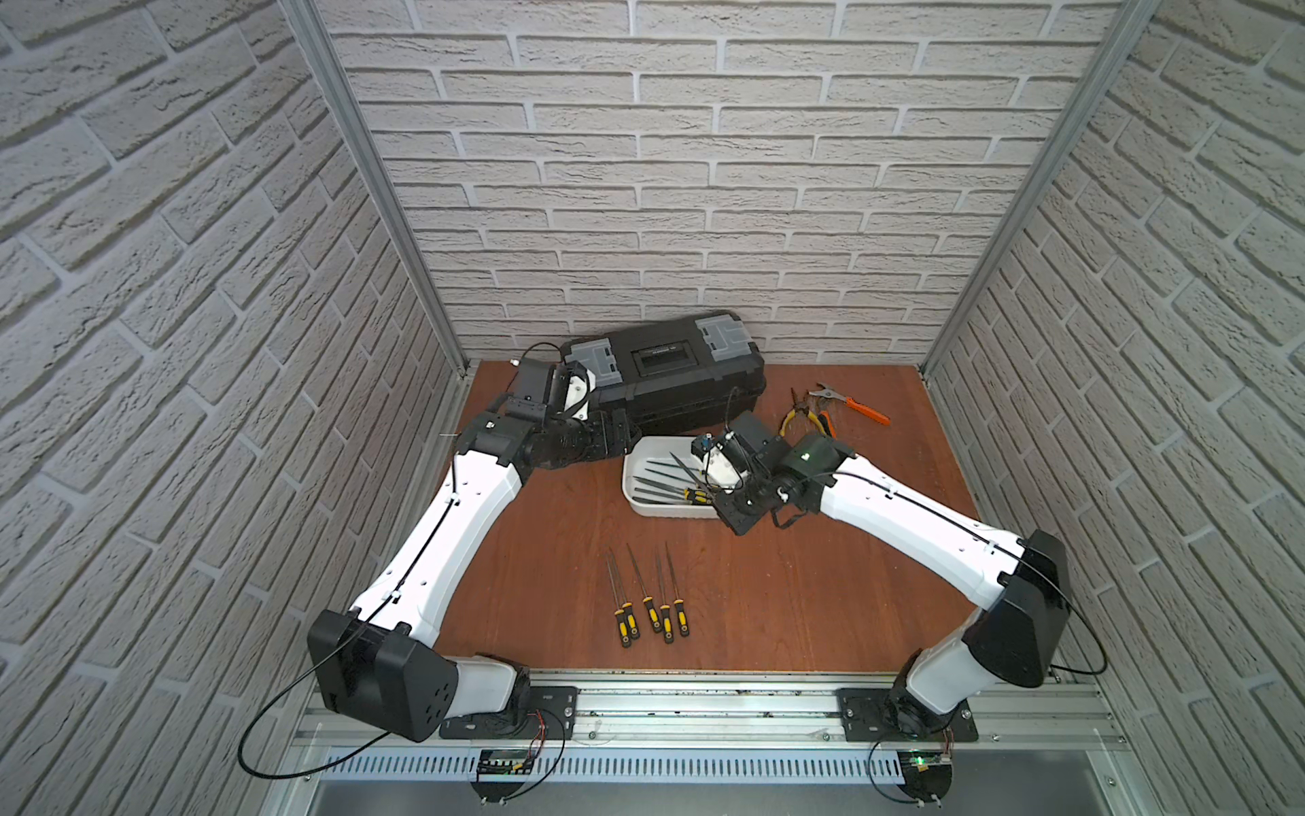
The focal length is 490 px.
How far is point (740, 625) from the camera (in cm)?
84.6
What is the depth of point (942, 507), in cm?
49.3
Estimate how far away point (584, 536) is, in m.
0.947
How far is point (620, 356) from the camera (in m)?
1.001
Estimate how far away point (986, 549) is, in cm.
45.3
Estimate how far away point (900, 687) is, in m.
0.662
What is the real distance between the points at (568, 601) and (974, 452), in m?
0.925
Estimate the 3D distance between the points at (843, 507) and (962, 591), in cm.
13.1
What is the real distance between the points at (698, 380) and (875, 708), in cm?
62.0
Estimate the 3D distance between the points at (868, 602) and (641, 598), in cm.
40.0
